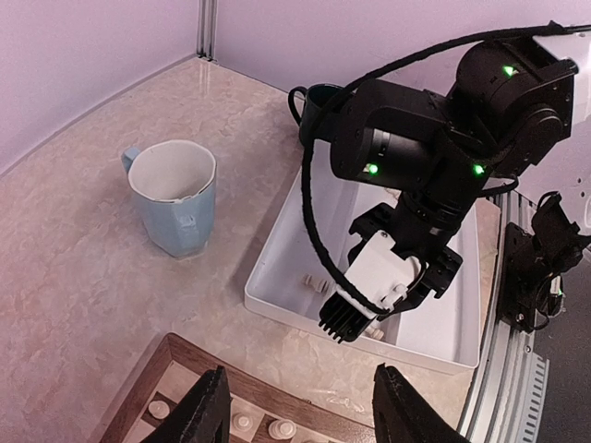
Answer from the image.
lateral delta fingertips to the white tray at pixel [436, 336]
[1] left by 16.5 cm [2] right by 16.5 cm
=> 2
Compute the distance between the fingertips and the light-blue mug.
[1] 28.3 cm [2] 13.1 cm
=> 1
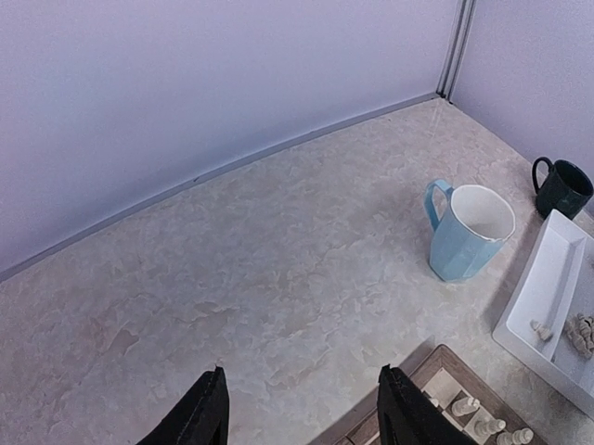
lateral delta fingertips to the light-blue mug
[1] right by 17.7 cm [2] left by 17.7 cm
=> 1
